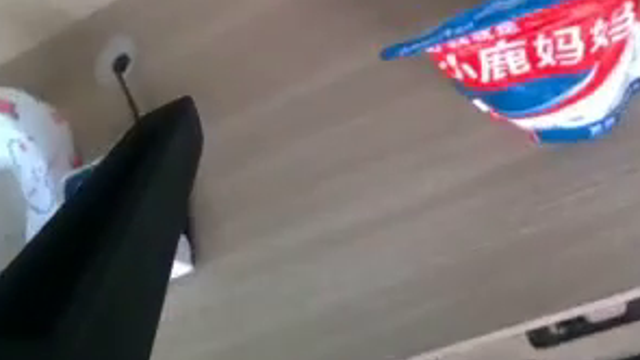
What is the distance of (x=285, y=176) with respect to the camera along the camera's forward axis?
0.641 m

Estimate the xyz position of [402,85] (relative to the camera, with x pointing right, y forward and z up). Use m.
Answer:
(0.072, 0.604, 0.081)

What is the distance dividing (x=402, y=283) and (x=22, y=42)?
1.874ft

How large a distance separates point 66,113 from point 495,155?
50.1 centimetres

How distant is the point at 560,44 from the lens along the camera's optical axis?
1.344ft

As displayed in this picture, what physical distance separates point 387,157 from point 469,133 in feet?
0.242

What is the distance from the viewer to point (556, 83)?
1.454ft

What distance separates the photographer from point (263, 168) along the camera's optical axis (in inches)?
25.86

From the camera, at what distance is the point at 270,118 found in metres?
0.670

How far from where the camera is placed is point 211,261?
25.86 inches

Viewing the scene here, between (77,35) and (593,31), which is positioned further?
(77,35)

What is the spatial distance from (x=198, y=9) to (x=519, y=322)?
18.58 inches

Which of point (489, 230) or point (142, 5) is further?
point (142, 5)

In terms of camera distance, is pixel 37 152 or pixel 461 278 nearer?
pixel 461 278

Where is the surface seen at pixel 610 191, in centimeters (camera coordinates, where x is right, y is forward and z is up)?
(20.9, 48.8, -0.9)

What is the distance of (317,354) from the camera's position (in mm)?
574

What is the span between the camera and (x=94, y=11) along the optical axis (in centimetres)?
84.3
